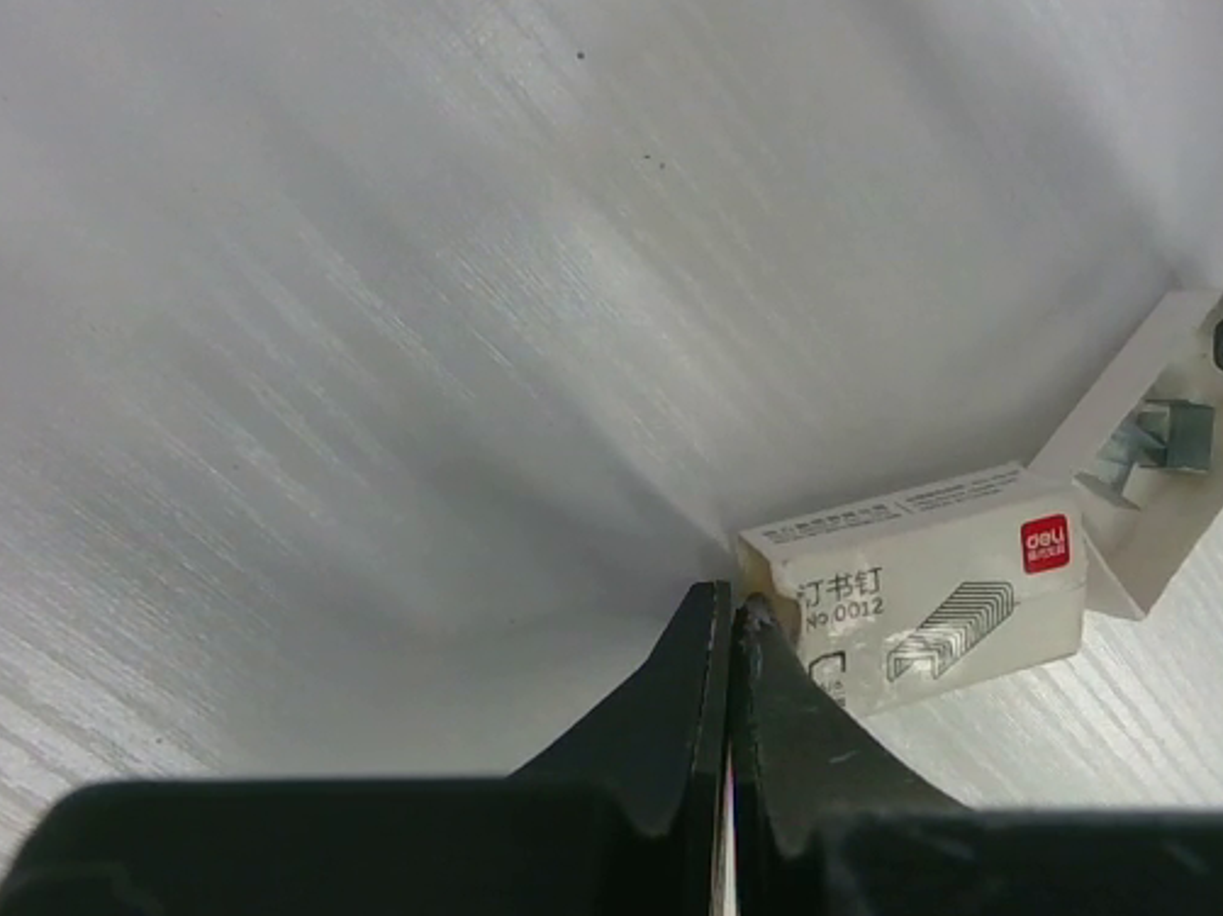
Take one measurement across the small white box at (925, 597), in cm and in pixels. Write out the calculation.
Real size ≈ 3.2 cm
Endpoints: (898, 493), (949, 689)
Size in the image = √((949 - 898)² + (689 - 493)²) = 203 px
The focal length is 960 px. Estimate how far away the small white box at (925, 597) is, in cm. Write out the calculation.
Distance from the camera = focal length · real size / size in the image = 960 · 3.2 / 203 = 15.1 cm
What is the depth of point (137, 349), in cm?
11.4
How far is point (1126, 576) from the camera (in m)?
0.171
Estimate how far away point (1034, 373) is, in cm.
16.6
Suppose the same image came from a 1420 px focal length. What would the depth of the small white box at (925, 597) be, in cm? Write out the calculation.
Distance from the camera = focal length · real size / size in the image = 1420 · 3.2 / 203 = 22.4 cm
